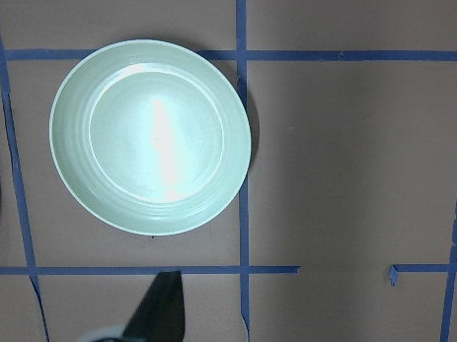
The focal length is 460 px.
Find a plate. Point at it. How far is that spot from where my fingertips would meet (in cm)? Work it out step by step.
Where the fingertips would meet: pixel (320, 280), depth ≈ 15.9 cm
Plate: pixel (151, 131), depth ≈ 47.4 cm
Ahead = object depth - fingertip depth = 47.4 - 15.9 = 31.5 cm
Right of the fingertips ≈ -15.1 cm
Down from the fingertips ≈ -7.7 cm
Straight-line distance = sqrt(ahead^2 + right^2 + down^2) = sqrt(31.5^2 + (-15.1)^2 + (-7.7)^2) = 35.8 cm
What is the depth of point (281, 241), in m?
0.516
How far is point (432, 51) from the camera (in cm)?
46.5
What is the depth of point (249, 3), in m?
0.448
